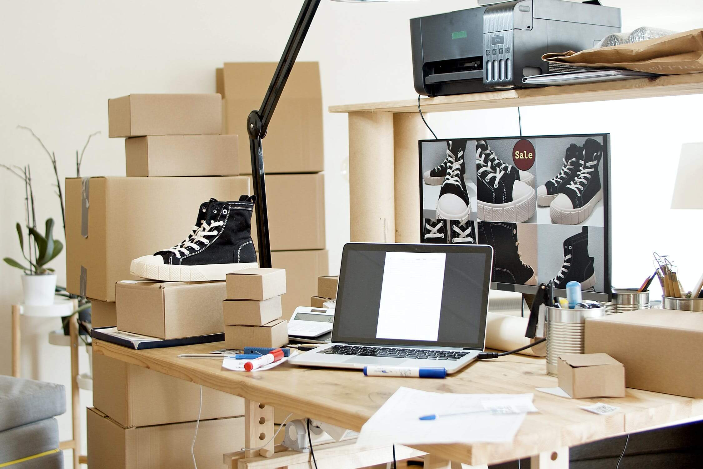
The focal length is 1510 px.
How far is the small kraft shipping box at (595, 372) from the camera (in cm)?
266.7
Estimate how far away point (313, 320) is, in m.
3.220
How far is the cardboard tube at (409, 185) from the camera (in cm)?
368.3
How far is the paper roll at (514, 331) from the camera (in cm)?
303.5
